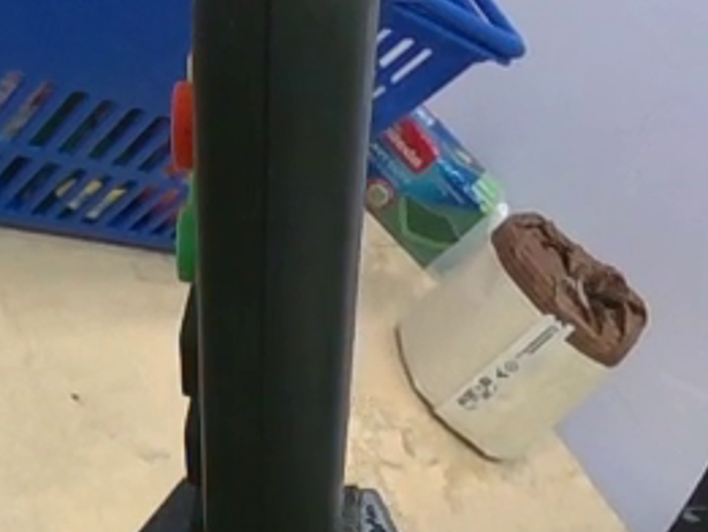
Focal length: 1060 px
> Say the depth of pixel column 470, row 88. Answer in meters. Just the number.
0.878
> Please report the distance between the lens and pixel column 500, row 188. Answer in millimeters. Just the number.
863
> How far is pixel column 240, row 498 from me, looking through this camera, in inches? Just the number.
3.8
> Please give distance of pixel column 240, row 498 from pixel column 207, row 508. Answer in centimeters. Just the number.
0.5
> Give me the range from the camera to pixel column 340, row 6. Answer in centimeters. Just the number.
7.7
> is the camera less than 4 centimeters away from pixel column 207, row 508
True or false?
false
